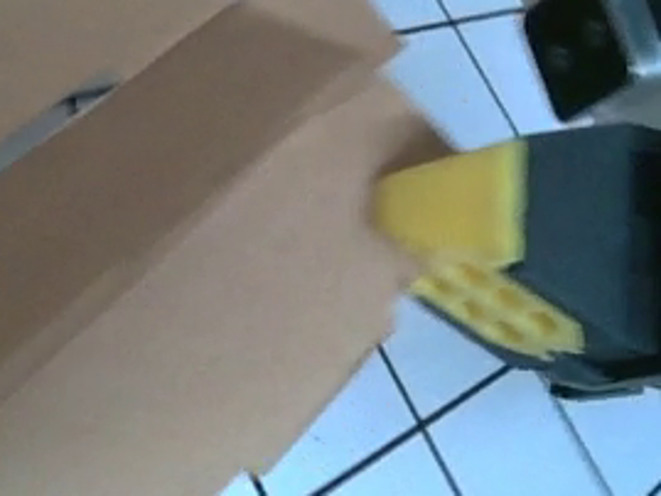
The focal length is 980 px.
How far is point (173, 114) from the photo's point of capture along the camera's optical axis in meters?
0.256

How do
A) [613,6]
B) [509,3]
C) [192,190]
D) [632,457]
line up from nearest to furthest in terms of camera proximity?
[192,190] → [613,6] → [632,457] → [509,3]

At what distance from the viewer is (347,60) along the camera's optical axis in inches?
10.71

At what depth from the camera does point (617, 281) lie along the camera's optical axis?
25.1 cm

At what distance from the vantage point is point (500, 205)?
24.1 centimetres

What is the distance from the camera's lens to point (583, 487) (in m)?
0.525

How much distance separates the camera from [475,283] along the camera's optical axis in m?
0.254

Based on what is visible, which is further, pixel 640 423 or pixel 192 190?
pixel 640 423

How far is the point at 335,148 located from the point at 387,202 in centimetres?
2.0

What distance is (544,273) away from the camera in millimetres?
242

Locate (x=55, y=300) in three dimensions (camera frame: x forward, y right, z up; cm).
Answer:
(21.0, -6.0, -1.1)

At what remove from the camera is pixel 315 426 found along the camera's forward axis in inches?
16.97

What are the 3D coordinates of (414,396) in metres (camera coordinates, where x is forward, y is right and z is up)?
(0.475, 0.039, -0.071)

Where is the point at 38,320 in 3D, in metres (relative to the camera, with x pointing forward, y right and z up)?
(0.207, -0.063, -0.016)

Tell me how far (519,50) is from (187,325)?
49.8 cm

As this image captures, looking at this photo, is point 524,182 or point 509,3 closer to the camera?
point 524,182

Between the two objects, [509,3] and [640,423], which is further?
[509,3]

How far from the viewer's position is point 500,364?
1.712ft

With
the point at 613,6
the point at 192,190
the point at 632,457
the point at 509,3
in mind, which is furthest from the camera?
the point at 509,3

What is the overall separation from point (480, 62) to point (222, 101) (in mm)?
401

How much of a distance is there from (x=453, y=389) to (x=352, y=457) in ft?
0.261

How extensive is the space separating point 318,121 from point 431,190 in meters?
0.035

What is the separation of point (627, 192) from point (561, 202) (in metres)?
0.022
